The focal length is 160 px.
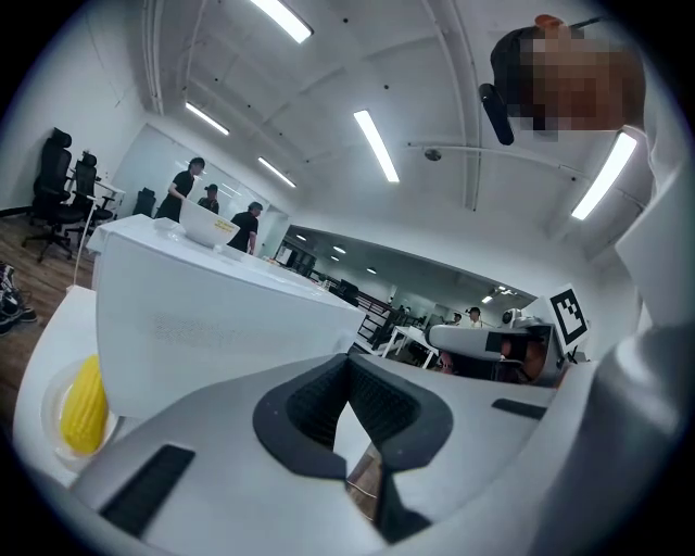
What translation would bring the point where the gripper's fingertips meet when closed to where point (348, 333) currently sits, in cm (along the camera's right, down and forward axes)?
(-0.4, 8.3, 25.8)

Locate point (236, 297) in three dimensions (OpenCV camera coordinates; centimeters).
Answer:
(-14.9, 2.9, 19.7)

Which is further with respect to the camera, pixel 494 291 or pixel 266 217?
pixel 266 217

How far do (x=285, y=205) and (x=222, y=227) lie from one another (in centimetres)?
581.9

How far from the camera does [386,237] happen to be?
11.704 feet

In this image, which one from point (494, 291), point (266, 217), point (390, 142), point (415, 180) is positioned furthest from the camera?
point (266, 217)

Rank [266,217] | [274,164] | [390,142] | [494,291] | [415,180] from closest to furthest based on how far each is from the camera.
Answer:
[390,142], [415,180], [494,291], [274,164], [266,217]

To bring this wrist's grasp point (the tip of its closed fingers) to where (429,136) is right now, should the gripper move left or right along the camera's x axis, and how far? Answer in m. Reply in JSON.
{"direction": "right", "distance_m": 1.307}

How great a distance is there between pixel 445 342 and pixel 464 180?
10.658ft

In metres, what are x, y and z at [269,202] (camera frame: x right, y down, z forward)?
(-2.473, -2.363, 4.771)

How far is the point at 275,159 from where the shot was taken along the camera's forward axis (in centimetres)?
411.5

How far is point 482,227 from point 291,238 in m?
5.47

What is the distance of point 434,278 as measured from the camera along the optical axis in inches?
166.78

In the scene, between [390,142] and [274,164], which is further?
[274,164]

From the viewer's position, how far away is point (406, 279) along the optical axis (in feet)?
14.79

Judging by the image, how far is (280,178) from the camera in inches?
186.29

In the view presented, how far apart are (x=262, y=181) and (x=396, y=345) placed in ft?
19.98

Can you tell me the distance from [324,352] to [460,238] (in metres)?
3.37

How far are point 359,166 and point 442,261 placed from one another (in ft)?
9.44

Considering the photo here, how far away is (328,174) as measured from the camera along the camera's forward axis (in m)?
4.34

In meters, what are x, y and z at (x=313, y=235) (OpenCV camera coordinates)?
(-1.195, -1.461, 5.761)

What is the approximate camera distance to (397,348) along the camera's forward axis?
151.55 inches

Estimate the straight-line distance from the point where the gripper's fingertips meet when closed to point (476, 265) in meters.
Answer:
3.33

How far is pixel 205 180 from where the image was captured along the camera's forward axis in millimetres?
3159

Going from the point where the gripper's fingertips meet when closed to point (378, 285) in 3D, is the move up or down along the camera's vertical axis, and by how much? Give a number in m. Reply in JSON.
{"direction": "down", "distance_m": 0.230}

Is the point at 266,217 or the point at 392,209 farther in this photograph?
the point at 266,217

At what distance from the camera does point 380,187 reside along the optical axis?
12.595ft
